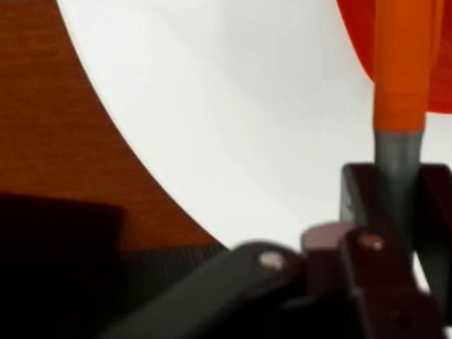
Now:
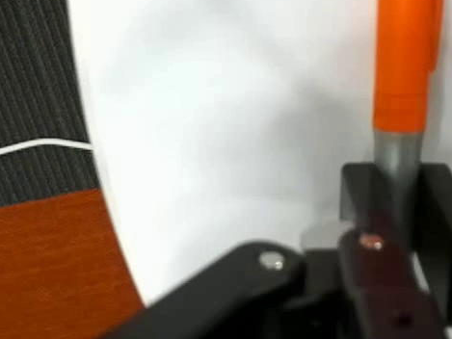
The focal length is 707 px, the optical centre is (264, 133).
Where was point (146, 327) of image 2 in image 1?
on the gripper
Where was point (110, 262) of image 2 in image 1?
hidden
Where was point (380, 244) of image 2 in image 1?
on the gripper
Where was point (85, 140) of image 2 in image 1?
out of view
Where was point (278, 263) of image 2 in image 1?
on the gripper
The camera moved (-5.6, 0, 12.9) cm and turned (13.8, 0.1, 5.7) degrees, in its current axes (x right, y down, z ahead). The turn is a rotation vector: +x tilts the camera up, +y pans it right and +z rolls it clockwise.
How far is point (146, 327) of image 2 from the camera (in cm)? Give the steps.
In image 1: it moves with the camera, so can't triangulate
Estimated depth ≈ 10.2 cm
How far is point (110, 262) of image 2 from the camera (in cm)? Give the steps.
In image 1: hidden, so can't triangulate
Estimated depth ≈ 109.1 cm
